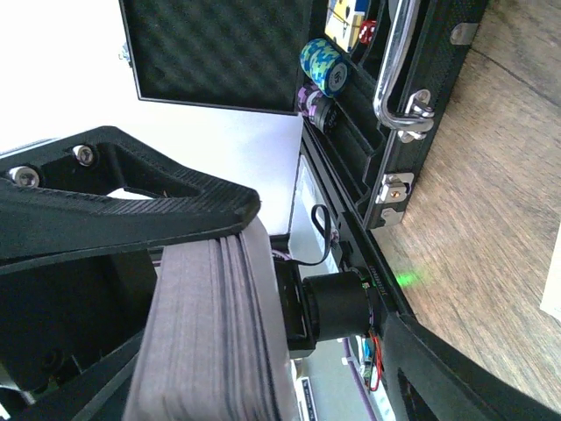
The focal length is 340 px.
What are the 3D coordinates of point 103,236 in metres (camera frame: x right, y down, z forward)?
(-0.044, 0.006, 0.085)

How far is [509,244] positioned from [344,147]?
18.5 centimetres

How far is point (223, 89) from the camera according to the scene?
0.425 metres

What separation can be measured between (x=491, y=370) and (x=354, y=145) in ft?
0.671

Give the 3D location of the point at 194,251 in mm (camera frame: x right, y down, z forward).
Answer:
(-20, 10, 80)

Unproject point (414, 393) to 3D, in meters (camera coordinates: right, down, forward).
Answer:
(0.032, 0.044, 0.081)

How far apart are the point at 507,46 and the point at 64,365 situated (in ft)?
0.796

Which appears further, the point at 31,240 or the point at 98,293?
the point at 98,293

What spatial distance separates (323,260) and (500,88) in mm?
307

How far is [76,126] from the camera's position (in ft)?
1.594

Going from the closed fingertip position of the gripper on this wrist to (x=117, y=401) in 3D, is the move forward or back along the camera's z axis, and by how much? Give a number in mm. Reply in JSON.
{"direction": "back", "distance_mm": 32}

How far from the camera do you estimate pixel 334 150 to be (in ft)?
1.154

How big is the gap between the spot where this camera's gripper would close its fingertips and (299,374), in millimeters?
631

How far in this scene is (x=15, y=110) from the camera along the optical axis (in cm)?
46.0

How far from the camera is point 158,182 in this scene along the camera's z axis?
4.34 inches

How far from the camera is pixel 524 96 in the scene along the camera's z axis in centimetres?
16.5

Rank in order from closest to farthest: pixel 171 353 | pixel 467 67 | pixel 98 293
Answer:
pixel 171 353 → pixel 98 293 → pixel 467 67

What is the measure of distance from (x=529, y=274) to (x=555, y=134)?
69 mm

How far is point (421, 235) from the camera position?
0.259 m

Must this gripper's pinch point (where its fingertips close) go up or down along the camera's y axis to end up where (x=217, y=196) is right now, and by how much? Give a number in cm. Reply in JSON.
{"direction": "up", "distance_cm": 3.8}

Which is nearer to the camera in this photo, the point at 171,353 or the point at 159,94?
the point at 171,353

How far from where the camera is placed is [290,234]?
27.69 inches

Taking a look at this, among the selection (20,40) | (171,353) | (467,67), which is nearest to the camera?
(171,353)

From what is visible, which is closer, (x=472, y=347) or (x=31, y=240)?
(x=31, y=240)

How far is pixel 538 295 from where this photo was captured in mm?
166

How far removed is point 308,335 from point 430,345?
0.239 m

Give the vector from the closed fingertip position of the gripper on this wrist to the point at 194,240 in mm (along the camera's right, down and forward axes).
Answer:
(-23, -27, -10)
